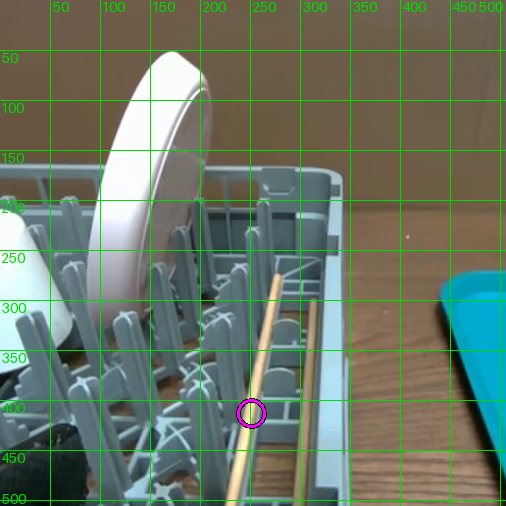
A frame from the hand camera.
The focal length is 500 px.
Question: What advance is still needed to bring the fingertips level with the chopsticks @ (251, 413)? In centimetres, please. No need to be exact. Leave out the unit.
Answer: 15

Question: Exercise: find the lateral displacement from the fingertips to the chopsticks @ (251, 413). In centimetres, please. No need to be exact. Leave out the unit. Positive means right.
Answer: -4

